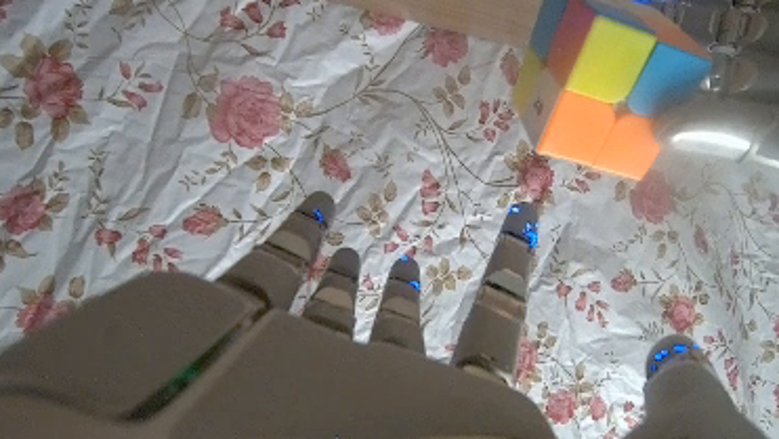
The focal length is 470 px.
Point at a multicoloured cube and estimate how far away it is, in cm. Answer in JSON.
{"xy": [616, 64], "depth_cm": 16.3}
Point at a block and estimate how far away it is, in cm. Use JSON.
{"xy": [630, 152], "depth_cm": 18.1}
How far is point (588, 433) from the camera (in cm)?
70.6
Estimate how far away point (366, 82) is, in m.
0.599
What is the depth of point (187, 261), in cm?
54.7
